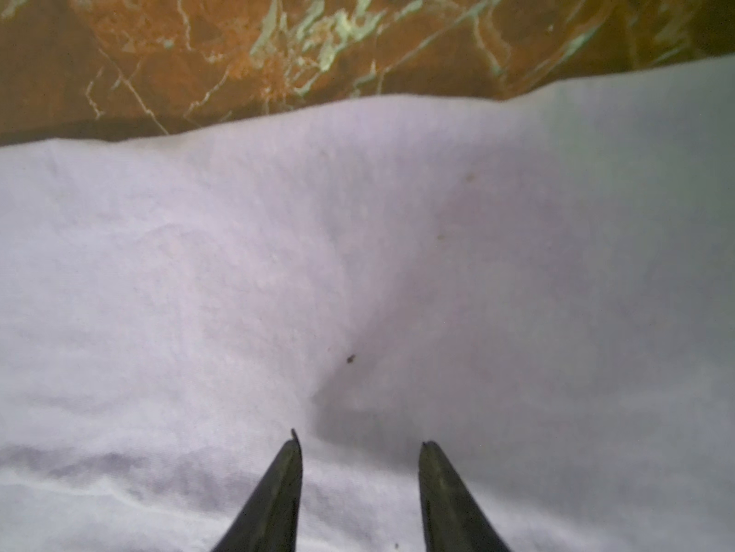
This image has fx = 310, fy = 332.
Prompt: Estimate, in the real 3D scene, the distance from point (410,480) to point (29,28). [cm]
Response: 20.1 cm

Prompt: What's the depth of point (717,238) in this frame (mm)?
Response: 85 mm

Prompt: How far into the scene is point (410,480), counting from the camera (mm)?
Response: 105 mm

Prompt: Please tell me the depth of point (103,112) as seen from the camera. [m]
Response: 0.107 m

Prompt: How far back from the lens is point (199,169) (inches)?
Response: 4.0 in

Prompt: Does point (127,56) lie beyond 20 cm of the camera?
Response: No

